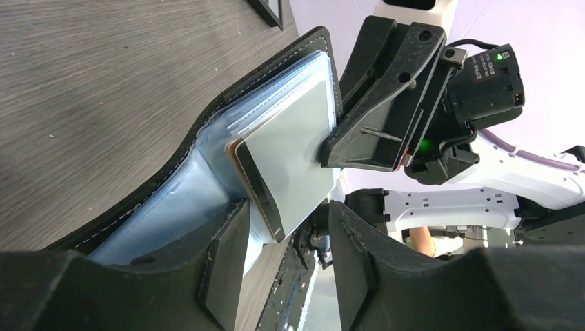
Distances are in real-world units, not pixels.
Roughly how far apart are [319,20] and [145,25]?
0.485 metres

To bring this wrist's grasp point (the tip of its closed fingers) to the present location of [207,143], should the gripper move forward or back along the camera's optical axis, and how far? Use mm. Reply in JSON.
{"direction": "back", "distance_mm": 35}

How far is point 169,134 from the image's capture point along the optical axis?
27.9 centimetres

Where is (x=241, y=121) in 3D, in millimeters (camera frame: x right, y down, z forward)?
(-20, -18, 118)

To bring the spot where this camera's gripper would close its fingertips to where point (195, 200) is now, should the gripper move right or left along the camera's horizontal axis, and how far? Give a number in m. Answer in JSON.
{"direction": "left", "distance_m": 0.034}

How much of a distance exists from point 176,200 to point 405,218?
0.453 metres

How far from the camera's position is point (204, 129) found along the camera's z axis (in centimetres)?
11.3

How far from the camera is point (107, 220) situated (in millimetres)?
93

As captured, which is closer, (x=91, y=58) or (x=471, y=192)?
(x=91, y=58)

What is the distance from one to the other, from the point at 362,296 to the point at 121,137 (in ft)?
0.744

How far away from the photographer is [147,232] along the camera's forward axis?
4.01 inches

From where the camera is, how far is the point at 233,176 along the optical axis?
12.5 centimetres

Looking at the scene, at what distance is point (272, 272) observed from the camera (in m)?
0.432

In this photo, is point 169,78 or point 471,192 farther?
point 471,192

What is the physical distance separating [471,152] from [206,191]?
319 mm

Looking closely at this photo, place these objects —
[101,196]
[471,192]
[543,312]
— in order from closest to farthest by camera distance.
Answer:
[543,312] < [101,196] < [471,192]

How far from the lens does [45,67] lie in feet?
0.619

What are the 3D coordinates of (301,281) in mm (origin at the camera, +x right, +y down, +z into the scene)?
(16, 199, 513)

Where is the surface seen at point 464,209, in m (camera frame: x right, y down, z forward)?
(0.269, 0.068, 0.463)

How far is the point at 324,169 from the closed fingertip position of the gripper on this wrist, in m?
0.038

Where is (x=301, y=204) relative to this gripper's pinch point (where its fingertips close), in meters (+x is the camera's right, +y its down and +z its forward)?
(0.008, 0.003, 0.020)

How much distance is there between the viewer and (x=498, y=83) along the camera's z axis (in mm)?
242

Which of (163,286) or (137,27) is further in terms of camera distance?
(137,27)

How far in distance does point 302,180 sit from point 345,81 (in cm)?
7.8

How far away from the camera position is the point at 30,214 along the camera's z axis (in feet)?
0.565

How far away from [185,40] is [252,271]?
0.285 metres

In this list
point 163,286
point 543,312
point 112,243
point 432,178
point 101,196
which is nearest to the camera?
point 543,312
